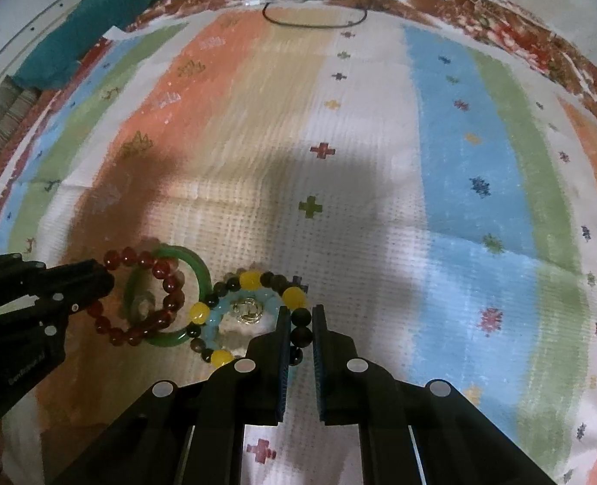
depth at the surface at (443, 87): 23.9 cm
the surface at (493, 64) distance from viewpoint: 27.8 cm
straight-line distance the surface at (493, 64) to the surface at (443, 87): 20.3 cm
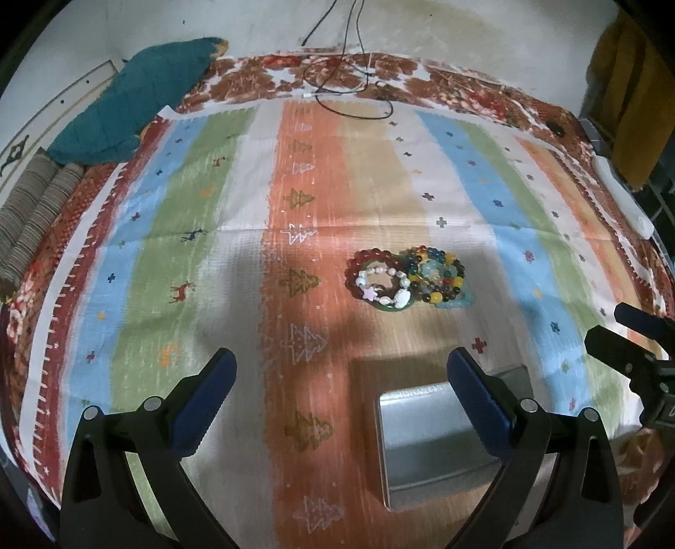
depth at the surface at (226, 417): 19.0 cm
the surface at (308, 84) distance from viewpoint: 54.7 cm
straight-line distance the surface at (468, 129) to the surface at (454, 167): 23.6 cm
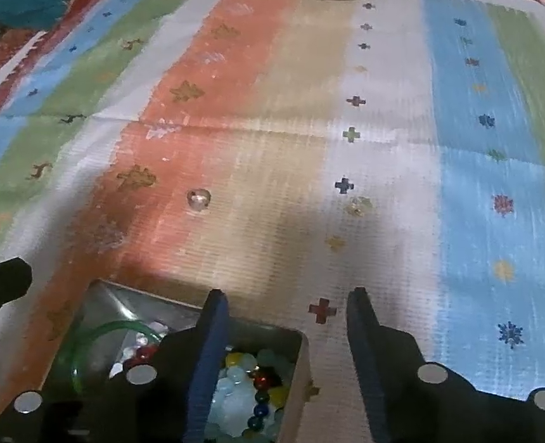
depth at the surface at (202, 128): 38.2 cm
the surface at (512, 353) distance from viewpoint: 22.5 cm
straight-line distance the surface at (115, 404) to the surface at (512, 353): 26.0 cm
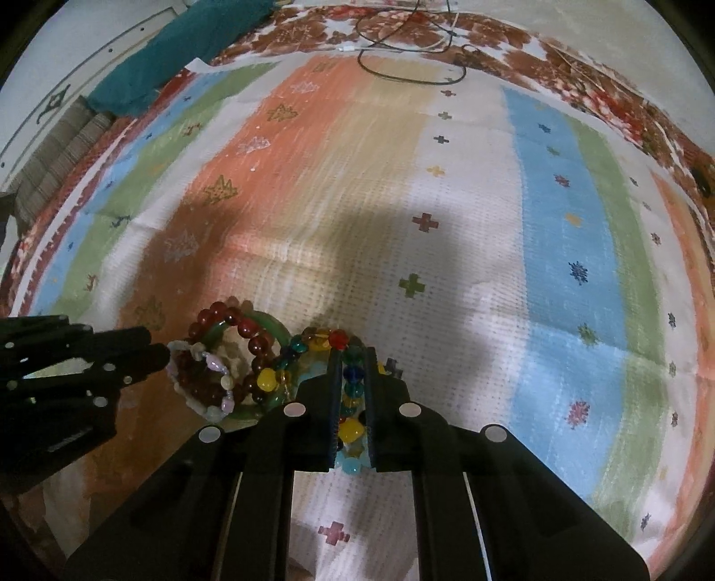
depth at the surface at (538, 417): 13.6 cm
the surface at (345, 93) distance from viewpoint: 28.0 cm
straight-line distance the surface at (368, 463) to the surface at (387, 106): 34.0 cm
